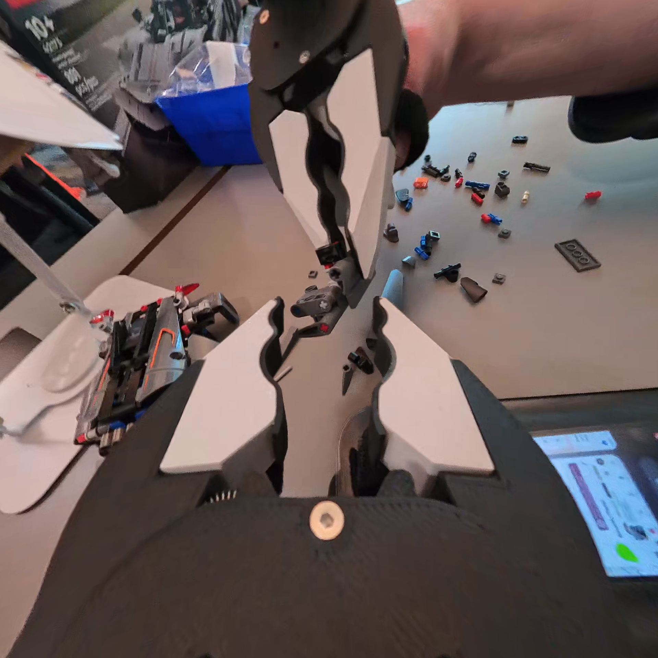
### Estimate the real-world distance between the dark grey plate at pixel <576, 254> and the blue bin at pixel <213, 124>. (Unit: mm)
About 474 millimetres, straight-line.

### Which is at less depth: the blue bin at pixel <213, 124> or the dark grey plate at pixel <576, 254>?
It looks like the dark grey plate is nearer.

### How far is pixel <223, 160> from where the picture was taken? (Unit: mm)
Roughly 458 millimetres from the viewpoint.

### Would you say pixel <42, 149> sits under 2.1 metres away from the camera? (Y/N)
N

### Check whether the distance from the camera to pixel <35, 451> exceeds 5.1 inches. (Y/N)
Y

